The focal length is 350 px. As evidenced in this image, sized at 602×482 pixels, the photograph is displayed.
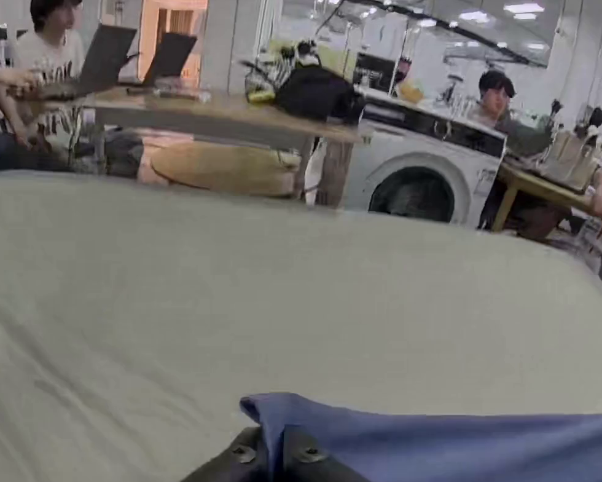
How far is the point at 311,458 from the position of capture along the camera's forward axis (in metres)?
0.083

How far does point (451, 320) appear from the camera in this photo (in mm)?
567

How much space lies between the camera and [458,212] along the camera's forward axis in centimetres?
133.7

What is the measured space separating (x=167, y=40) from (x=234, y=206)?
0.762m

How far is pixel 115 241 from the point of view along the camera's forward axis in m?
0.568

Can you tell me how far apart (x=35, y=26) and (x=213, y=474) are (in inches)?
67.64

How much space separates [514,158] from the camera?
1.301 metres

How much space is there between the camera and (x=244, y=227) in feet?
2.332

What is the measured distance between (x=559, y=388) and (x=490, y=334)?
0.531ft

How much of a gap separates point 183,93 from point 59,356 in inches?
37.68

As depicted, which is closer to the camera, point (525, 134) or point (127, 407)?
point (127, 407)

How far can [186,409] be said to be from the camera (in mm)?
323

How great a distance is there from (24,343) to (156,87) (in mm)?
999

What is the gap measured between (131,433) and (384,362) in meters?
0.327

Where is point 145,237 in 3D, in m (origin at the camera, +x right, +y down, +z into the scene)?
(-0.285, -0.011, 0.605)

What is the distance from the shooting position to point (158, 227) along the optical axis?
64.7 cm

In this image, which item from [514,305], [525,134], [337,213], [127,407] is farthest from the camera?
[525,134]

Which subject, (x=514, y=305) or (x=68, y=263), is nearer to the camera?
(x=68, y=263)

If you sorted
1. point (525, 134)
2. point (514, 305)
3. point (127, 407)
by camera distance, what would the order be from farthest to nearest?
point (525, 134) → point (514, 305) → point (127, 407)

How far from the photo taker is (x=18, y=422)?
0.242 m

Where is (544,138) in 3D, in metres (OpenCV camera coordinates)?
(1.210, -0.530, 1.440)

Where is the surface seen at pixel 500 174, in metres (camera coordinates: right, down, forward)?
(0.818, -0.283, 1.283)

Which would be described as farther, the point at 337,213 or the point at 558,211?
the point at 558,211
